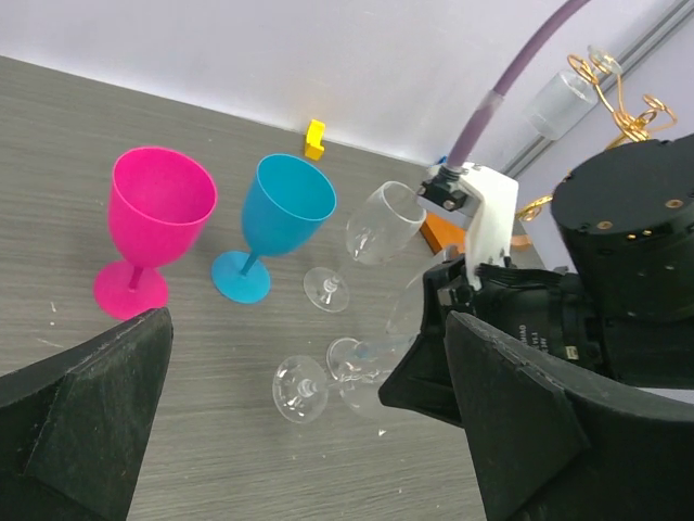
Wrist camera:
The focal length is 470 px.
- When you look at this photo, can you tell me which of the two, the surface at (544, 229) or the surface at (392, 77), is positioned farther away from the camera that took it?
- Ranking the surface at (544, 229) and the surface at (392, 77) by depth, the farther comes out as the surface at (544, 229).
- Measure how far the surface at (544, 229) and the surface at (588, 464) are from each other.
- The actual distance between the surface at (544, 229) and the surface at (588, 464) is close to 997 millimetres.
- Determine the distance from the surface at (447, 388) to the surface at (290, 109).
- Going straight from the surface at (447, 388) to the surface at (290, 109) covers 610 millimetres.
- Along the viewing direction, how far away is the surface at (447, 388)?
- The distance between the lens and the surface at (447, 388) is 304 millimetres.
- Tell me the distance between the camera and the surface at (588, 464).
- Measured from the camera, the surface at (588, 464) is 75 millimetres away.
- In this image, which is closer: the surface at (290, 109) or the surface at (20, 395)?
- Of the surface at (290, 109) and the surface at (20, 395), the one in front from the camera's view is the surface at (20, 395).
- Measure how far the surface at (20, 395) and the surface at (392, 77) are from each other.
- From the surface at (20, 395) to the surface at (392, 77) it is 805 millimetres.
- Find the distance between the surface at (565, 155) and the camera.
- The distance from the camera to the surface at (565, 155) comes out to 992 millimetres.
